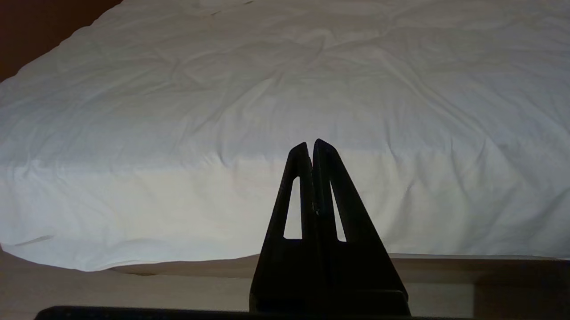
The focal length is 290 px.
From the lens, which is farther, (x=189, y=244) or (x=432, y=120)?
(x=189, y=244)

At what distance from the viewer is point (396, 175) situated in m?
0.39

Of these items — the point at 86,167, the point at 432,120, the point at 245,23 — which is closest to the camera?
the point at 432,120

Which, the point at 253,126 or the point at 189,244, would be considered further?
the point at 189,244

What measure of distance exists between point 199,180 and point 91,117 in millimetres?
249

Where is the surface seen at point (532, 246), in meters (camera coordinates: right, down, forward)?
(0.369, 0.122, 0.433)

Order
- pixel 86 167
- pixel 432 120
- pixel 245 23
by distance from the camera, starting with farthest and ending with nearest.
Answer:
pixel 245 23
pixel 86 167
pixel 432 120

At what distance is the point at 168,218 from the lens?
50.2 centimetres

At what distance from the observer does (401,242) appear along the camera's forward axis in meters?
0.46

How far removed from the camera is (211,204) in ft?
1.51

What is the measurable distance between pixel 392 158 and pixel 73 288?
3.408 feet

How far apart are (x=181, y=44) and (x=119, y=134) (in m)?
0.32

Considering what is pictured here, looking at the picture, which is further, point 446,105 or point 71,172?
point 71,172

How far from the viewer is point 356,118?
39.7cm

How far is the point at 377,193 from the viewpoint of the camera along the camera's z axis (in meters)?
0.41

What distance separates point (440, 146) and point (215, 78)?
379 millimetres

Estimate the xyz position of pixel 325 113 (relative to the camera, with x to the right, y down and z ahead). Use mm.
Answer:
(55, -73, 408)

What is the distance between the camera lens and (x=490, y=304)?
64.1cm

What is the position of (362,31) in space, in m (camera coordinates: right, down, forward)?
(0.152, -0.267, 0.577)

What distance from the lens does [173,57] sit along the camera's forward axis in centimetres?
63.3

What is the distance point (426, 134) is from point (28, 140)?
643 mm

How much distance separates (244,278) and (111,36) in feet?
2.54

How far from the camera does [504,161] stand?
353 millimetres
